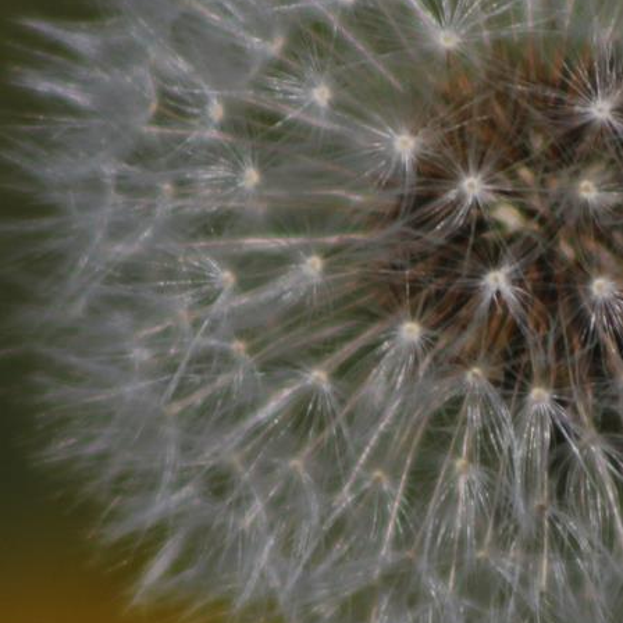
**Where along the depth axis is the dandelion flower center at 555,225, counting from the camera? Use a full sentence.**
The dandelion flower center at 555,225 lies at roughly 4 inches from the camera.

**Depth of the round fluffy sphere at 531,217 from the viewer? Use a full sentence.**
The camera is separated from the round fluffy sphere at 531,217 by 4 inches.

**Distance of the point at 595,337 from the lens? Use a full sentence.**
The image puts the point at 595,337 at a depth of 4 inches.

**Tell me the distance from the camera to the point at 312,523. Use a full sentence.**
The distance between the lens and the point at 312,523 is 4 inches.

**Along the viewing direction, how far away is the point at 86,238? Use a full sentence.**
From the viewpoint of this photo, the point at 86,238 is 4 inches away.

